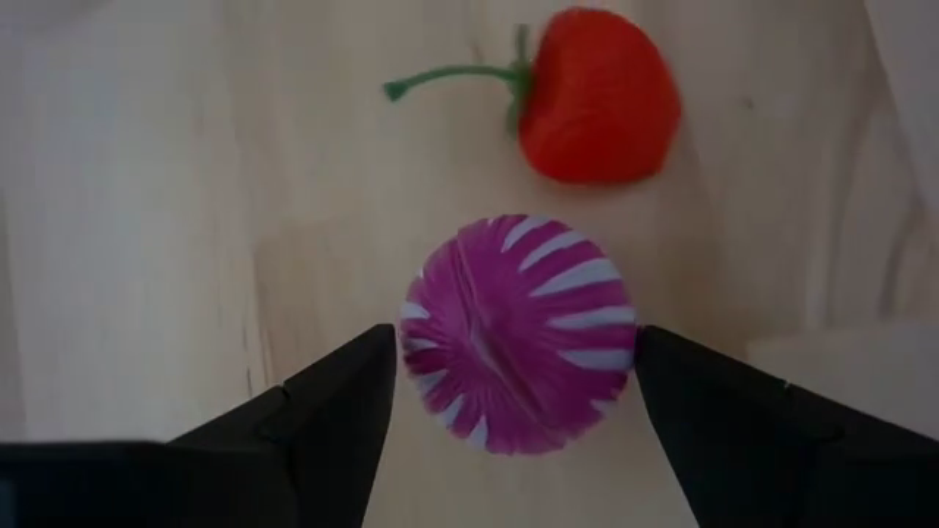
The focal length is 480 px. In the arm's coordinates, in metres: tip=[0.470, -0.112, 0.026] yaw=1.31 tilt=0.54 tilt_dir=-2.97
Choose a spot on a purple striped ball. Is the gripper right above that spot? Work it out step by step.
Purple striped ball: pixel (518, 333)
Where the gripper would land: (516, 351)
Offset right in the picture: about 0.002 m
Offset up in the picture: about 0.004 m
Picture right, in the arm's axes = (cos(yaw), sin(yaw)) = (cos(1.31), sin(1.31)) = (0.258, 0.966)
Picture up, in the arm's axes = (-sin(yaw), cos(yaw)) = (-0.966, 0.258)
Move = offset right * picture right + offset up * picture up = 0.002 * (0.258, 0.966) + 0.004 * (-0.966, 0.258) = (-0.003, 0.003) m
Target = tip + move = (0.470, -0.112) + (-0.003, 0.003) = (0.467, -0.109) m
Distance to move = sqrt((-0.003)^2 + 0.003^2) = 0.004 m
Lined up (within 0.02 m)? 0.004 < 0.02, so yes
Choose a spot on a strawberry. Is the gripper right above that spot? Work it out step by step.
Strawberry: pixel (599, 96)
Where the gripper would land: (516, 351)
Offset right in the picture: about 0.021 m
Offset up in the picture: about 0.054 m
Picture right, in the arm's axes = (cos(yaw), sin(yaw)) = (cos(1.31), sin(1.31)) = (0.258, 0.966)
Picture up, in the arm's axes = (-sin(yaw), cos(yaw)) = (-0.966, 0.258)
Move = offset right * picture right + offset up * picture up = 0.021 * (0.258, 0.966) + 0.054 * (-0.966, 0.258) = (-0.047, 0.034) m
Target = tip + move = (0.470, -0.112) + (-0.047, 0.034) = (0.423, -0.078) m
Distance to move = sqrt((-0.047)^2 + 0.034^2) = 0.058 m
Lined up (within 0.02 m)? 0.058 >= 0.02, so no
